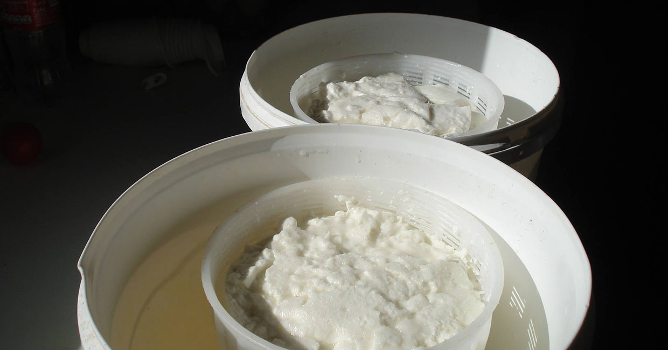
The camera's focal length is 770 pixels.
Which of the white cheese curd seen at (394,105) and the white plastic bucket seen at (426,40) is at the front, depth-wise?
The white cheese curd.
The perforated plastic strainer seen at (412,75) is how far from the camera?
75.1 centimetres.
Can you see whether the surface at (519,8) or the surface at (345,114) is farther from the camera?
The surface at (519,8).
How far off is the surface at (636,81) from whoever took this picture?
83.8 centimetres.
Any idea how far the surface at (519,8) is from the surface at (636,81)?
16.6 centimetres.
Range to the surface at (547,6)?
87.9 centimetres.
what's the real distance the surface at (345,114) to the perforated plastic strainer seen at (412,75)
12.2 centimetres.
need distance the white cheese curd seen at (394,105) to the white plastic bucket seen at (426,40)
14.8 centimetres.
